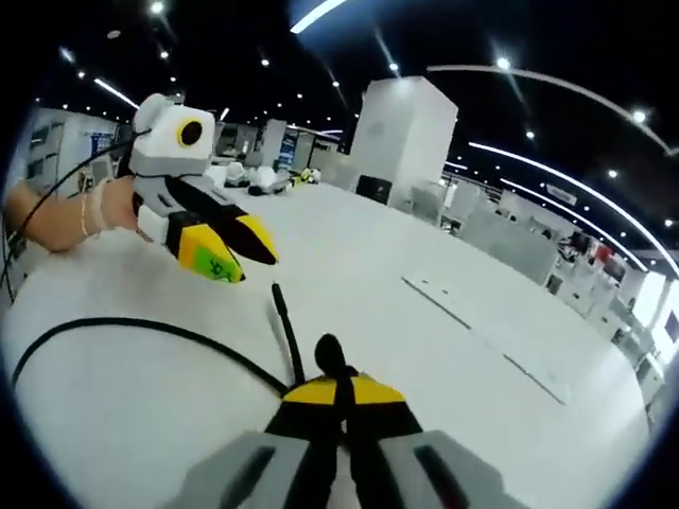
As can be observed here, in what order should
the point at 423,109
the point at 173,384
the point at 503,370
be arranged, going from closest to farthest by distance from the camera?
1. the point at 173,384
2. the point at 503,370
3. the point at 423,109

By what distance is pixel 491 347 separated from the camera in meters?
0.201

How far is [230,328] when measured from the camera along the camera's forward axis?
0.504 ft

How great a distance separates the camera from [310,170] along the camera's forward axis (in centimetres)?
130.9

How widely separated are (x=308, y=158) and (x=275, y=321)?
26.162 feet

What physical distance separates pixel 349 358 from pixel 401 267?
0.225m

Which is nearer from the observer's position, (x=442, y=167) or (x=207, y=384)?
(x=207, y=384)

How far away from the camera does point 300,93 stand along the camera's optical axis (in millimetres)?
3740

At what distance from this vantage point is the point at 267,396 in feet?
0.370

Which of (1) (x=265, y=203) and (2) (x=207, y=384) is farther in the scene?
(1) (x=265, y=203)

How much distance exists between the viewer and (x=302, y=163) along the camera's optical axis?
704.4 cm

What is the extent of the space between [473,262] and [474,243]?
426 millimetres

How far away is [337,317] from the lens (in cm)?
20.1

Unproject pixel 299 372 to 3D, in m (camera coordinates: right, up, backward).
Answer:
(-0.026, -0.063, -0.124)

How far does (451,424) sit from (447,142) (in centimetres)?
363.2

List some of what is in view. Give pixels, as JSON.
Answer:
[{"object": "cable", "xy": [160, 327]}]

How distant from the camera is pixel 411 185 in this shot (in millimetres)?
2747

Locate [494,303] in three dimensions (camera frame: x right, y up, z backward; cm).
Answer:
(26.0, -6.0, -31.4)
